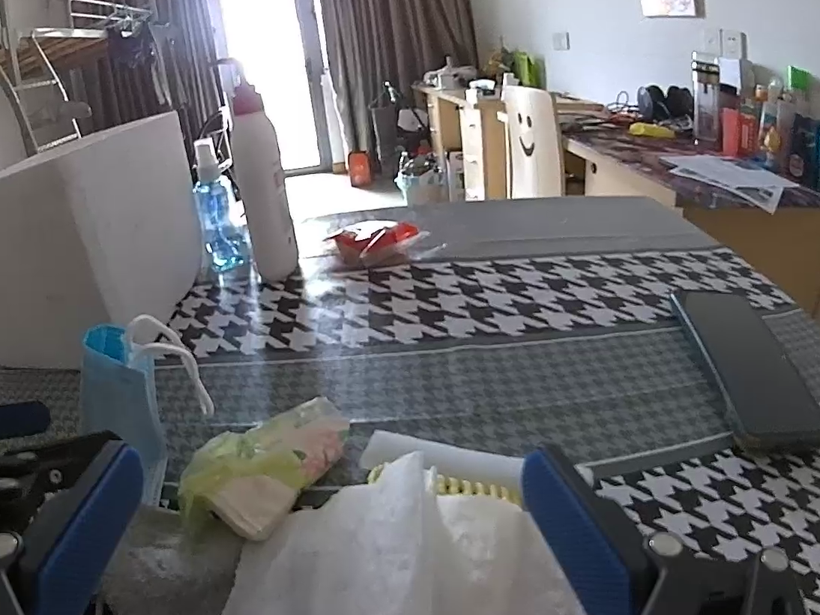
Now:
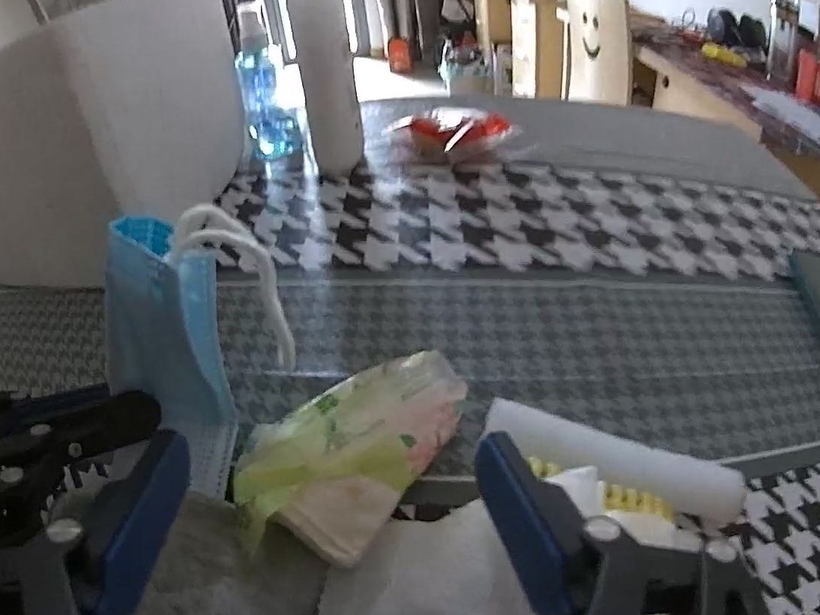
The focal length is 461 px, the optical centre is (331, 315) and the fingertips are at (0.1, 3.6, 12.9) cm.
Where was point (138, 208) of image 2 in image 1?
[118, 310]
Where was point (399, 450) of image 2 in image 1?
[293, 460]
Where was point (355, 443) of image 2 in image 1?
[261, 454]
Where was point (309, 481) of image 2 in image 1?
[227, 475]
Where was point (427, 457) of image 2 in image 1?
[318, 469]
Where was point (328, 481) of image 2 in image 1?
[240, 476]
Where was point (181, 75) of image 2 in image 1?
[150, 202]
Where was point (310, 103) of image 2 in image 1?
[251, 224]
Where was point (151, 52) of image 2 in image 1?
[128, 183]
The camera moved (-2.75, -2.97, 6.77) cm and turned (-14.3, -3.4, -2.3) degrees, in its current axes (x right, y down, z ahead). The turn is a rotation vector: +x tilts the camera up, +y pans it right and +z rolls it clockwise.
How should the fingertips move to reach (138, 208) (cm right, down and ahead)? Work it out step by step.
Match in image 1: (118, 310)
Lens distortion: too large to triangulate
Estimated depth ~ 21.9 cm
Right of the camera ~ -10.0 cm
Down from the camera ~ -5.5 cm
Offset = (right, down, depth) - fingertips = (-10.0, -5.5, 21.9) - (0.1, 3.6, 12.9) = (-10.1, -9.1, 9.0) cm
Between the fingers? no
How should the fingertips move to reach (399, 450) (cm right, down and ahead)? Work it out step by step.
Match in image 1: (293, 460)
Lens distortion: small
Without the rotation = (293, 460) rotated by (14.3, 3.4, 2.3) degrees = (318, 339)
Shift in y = 339 - 450 = -111 px
Pixels from centre = 339 - 315 = 24 px
Depth = (focal length * move down - pixels from centre * move ahead) / shift = (461 * (-2.97) - 24 * 6.77) / (-111) = (-1369.17 - 162.48) / (-111) = -1531.65 / (-111) = 13.8 cm
Right of the camera ~ 2.1 cm
Down from the camera ~ 4.2 cm
Offset = (right, down, depth) - fingertips = (2.1, 4.2, 13.8) - (0.1, 3.6, 12.9) = (2.0, 0.6, 0.9) cm
Between the fingers? maybe
